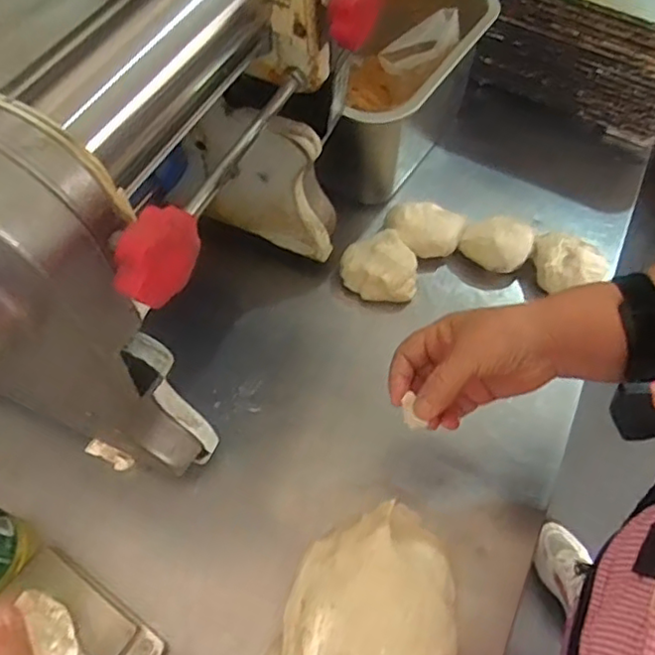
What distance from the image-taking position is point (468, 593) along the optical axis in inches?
21.71

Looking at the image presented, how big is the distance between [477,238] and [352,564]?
1.090ft

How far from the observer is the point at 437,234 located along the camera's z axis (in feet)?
2.08

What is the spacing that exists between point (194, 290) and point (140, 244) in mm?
369

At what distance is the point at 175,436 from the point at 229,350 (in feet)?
0.44

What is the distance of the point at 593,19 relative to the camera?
63.2 cm

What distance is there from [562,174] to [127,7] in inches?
22.57

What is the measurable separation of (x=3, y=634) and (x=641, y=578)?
1.207ft

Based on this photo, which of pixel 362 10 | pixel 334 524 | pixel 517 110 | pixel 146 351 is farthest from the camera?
pixel 517 110

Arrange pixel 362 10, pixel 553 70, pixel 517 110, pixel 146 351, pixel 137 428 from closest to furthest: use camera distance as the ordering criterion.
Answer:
pixel 362 10 < pixel 146 351 < pixel 137 428 < pixel 553 70 < pixel 517 110

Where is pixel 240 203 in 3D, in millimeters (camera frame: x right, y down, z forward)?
(-81, -119, 602)

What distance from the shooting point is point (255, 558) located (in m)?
0.54

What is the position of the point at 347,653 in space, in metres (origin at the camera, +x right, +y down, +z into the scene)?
(0.015, 0.216, 0.436)

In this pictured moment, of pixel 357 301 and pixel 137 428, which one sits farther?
pixel 357 301

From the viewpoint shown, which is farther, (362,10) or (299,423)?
(299,423)

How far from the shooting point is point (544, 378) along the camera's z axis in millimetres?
427

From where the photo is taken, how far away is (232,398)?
59.1 cm

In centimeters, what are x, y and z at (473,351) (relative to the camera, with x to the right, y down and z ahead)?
(9.8, 1.6, 41.0)

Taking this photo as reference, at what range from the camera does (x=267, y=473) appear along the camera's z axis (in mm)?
564

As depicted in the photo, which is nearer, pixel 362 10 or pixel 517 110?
pixel 362 10

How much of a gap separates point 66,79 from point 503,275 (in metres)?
0.43

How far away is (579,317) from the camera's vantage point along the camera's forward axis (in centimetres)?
40.2

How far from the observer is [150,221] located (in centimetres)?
27.1
